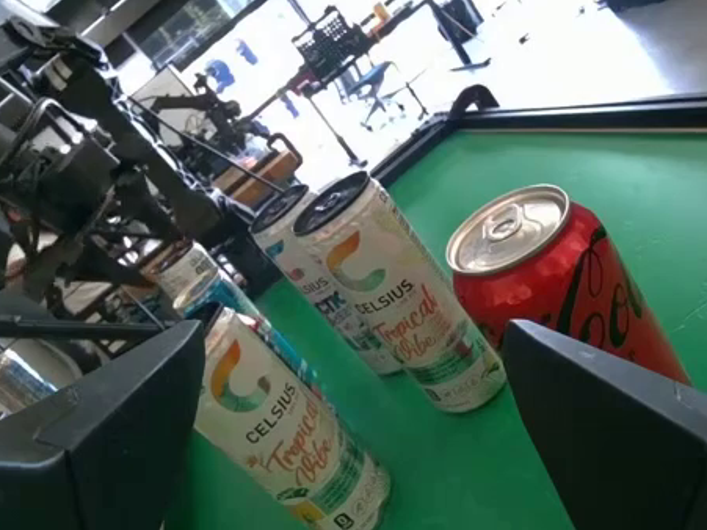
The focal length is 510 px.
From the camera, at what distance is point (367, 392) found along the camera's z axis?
0.417 metres

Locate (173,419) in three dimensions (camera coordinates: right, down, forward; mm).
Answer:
(-31, 27, 86)

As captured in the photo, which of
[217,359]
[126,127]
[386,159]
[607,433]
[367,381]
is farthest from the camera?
[386,159]

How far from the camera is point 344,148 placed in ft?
11.229

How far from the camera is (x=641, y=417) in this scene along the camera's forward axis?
7.1cm

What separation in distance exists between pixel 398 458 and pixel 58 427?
0.307 metres

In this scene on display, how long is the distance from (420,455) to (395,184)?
49.4 cm

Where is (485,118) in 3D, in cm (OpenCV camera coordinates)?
(17.8, -20.0, 70.8)

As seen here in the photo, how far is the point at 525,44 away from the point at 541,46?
23.0cm

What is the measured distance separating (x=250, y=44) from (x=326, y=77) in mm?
589

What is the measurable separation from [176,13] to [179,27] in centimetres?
9.8

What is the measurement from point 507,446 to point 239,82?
11.787 ft

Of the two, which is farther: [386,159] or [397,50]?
[397,50]

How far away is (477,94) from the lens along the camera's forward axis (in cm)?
76.2

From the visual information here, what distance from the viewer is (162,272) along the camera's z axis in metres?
0.499

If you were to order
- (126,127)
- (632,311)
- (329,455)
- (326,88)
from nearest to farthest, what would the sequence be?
(632,311)
(329,455)
(126,127)
(326,88)

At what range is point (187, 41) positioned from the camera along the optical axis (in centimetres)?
352.6

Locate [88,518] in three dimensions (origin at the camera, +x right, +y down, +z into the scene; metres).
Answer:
(-0.033, 0.031, 0.060)

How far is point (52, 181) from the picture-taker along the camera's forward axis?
1.367 feet

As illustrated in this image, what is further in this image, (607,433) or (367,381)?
(367,381)

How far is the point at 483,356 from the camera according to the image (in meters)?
0.324

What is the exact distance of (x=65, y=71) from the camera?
596mm
